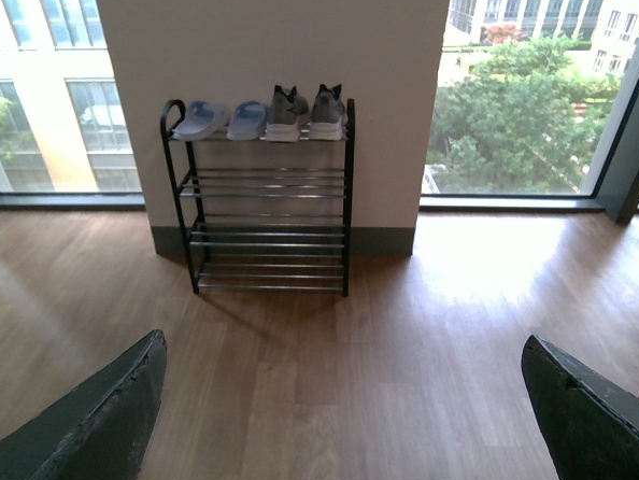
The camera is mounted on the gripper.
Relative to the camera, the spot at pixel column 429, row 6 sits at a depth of 112.5 cm.
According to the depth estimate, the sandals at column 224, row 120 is 123.0 cm from the camera.
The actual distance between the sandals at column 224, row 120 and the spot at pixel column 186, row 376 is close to 70.8 cm.
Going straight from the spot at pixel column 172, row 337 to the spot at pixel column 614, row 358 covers 116.5 cm.
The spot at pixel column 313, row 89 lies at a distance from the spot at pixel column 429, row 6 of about 36.8 cm.
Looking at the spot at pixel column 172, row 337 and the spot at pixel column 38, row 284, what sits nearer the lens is the spot at pixel column 172, row 337.
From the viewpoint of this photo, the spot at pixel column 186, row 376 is 104.0 cm away.
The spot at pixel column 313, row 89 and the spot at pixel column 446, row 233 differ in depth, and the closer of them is the spot at pixel column 313, row 89.
